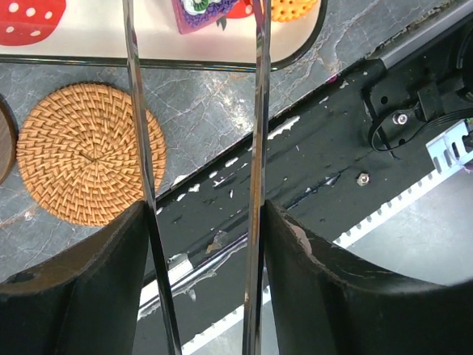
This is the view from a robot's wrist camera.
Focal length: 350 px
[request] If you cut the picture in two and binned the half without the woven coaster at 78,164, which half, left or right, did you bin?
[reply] right
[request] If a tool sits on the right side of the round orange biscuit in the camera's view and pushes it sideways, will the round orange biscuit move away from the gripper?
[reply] no
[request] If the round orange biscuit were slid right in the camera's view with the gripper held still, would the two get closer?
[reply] no
